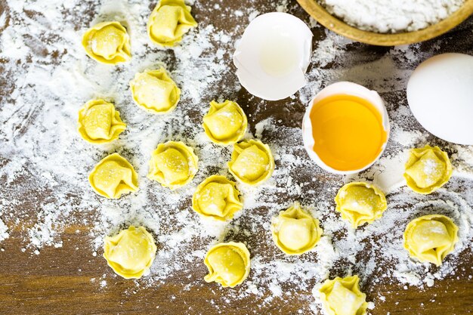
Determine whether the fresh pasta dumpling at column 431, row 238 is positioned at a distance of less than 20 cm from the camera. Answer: No
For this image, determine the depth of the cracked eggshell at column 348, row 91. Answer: 36 cm
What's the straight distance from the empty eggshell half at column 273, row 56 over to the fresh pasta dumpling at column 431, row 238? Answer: 12 cm
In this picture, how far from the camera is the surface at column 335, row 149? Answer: 36 cm
